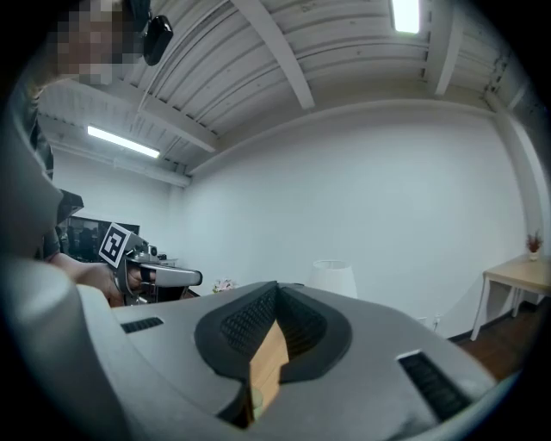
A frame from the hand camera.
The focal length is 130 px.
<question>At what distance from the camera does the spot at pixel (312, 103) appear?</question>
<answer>1.14 metres, roughly.</answer>
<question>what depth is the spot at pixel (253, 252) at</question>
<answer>Roughly 1.51 metres from the viewpoint.</answer>
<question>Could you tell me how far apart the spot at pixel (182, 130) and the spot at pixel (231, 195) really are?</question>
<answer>roughly 1.22 metres</answer>
